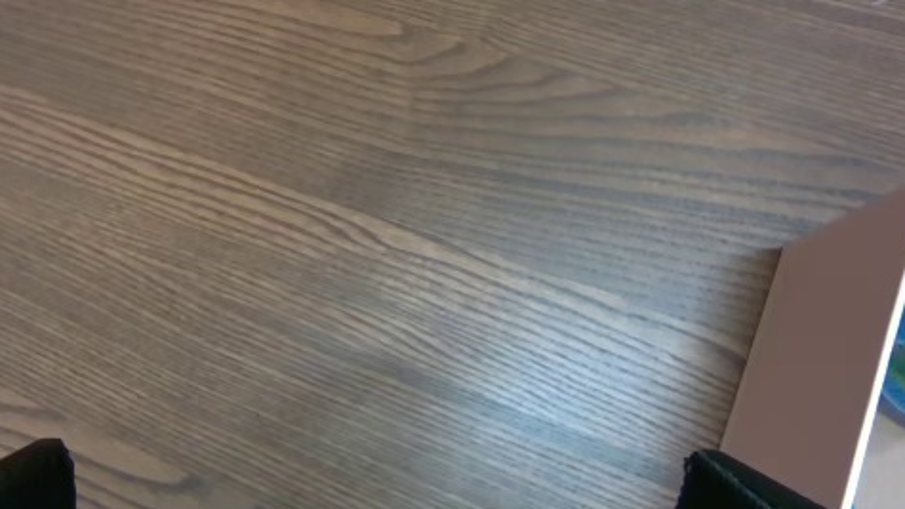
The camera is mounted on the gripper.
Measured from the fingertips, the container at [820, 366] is 23.0 cm away.
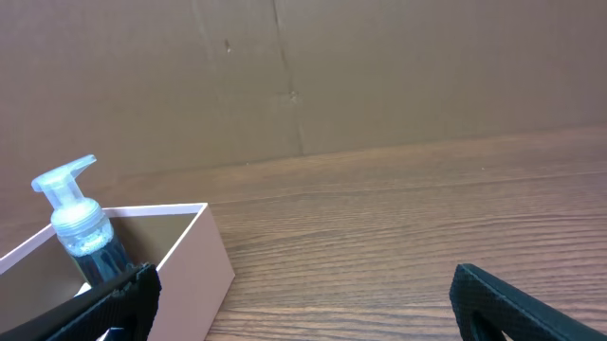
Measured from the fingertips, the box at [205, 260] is 23.6 cm away.
